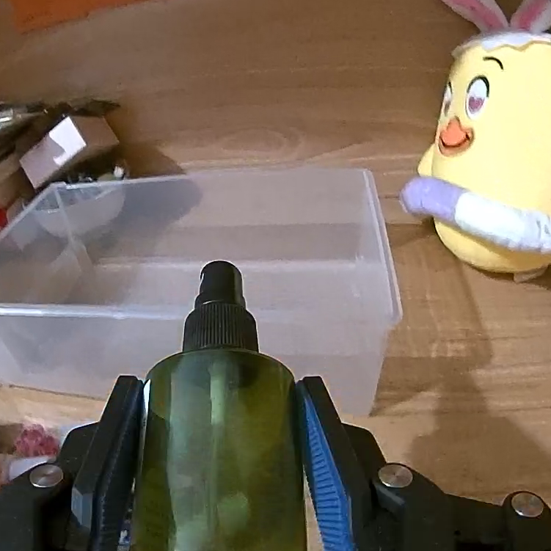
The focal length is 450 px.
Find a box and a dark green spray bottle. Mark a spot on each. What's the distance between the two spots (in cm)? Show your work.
Box: at (83, 293), depth ≈ 36.5 cm
Dark green spray bottle: at (217, 489), depth ≈ 8.5 cm
Difference in the image plane ≈ 11.4 cm
Depth difference = 36.5 - 8.5 = 28.0 cm
Distance = √(difference in the image plane² + depth difference²) = √(11.4² + 28.0²) = 30.2 cm
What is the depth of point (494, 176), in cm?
23.9
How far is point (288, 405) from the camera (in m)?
0.106
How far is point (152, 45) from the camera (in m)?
0.385
